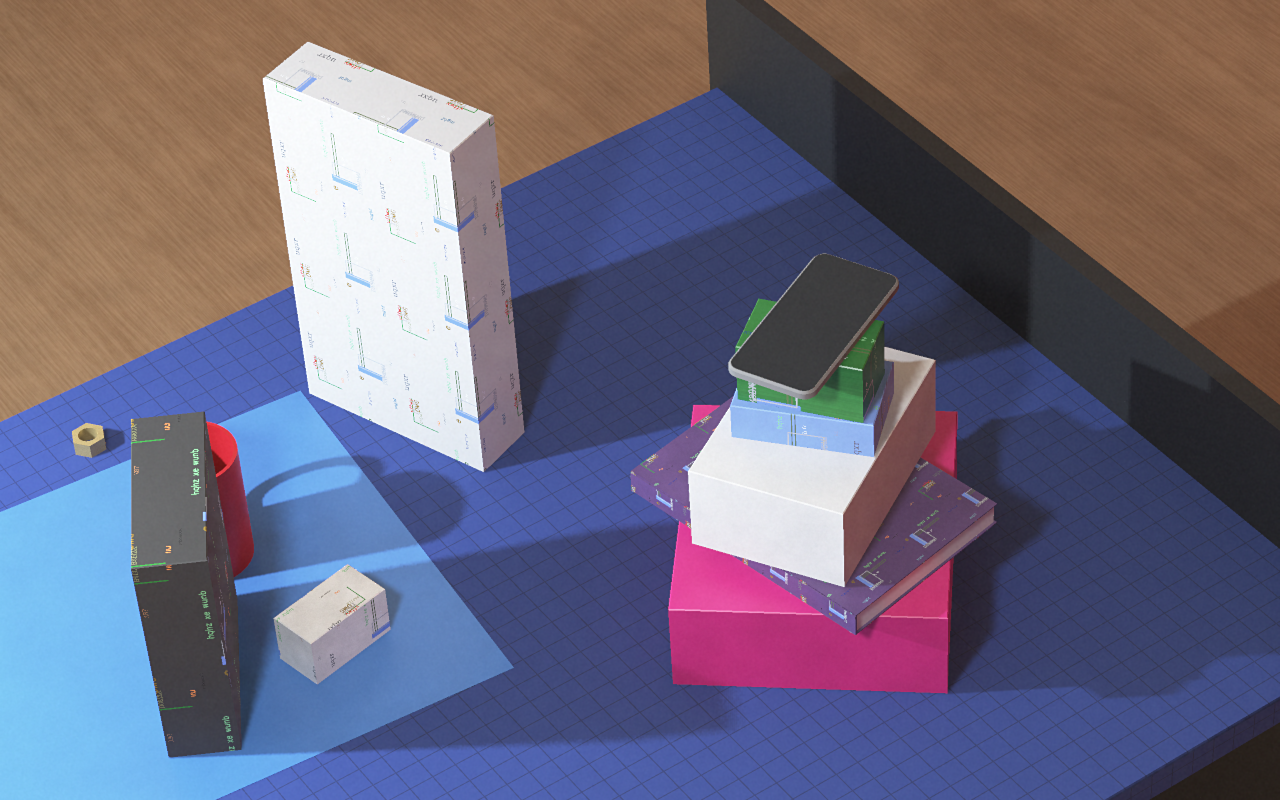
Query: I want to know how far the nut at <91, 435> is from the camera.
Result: 3.11 meters.
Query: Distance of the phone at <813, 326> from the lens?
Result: 2.75 meters.
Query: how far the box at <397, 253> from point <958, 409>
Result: 0.49 meters.
